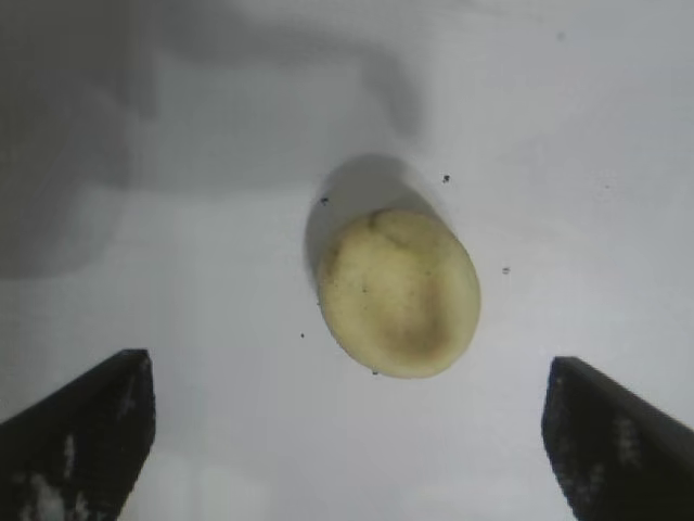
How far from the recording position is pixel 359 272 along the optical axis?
17.2cm

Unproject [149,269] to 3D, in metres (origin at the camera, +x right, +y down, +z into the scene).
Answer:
(-0.070, 0.007, 0.193)

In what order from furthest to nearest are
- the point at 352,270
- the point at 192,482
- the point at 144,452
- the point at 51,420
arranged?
the point at 192,482 > the point at 352,270 > the point at 144,452 > the point at 51,420

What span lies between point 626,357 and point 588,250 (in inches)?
1.61

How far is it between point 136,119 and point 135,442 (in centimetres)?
11.2

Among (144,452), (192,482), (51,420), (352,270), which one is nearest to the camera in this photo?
(51,420)

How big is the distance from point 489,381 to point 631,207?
7.6cm

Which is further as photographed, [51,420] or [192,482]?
[192,482]

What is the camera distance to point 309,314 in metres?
0.195

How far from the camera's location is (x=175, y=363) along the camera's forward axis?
199mm

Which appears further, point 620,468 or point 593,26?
point 593,26

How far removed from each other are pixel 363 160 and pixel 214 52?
5.9 cm

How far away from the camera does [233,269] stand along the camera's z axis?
19.2 centimetres

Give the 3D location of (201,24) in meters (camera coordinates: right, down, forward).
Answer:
(-0.048, -0.071, 0.179)

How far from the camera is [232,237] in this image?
190mm

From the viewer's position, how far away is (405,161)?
0.604ft

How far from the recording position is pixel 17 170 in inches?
7.51

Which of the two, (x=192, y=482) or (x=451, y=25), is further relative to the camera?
(x=192, y=482)

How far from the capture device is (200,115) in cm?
18.3

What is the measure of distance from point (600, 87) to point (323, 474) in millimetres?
163

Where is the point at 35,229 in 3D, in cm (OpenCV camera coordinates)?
(-10.9, -0.7, 19.4)

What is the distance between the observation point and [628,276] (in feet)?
0.630

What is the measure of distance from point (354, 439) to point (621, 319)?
10.3 centimetres
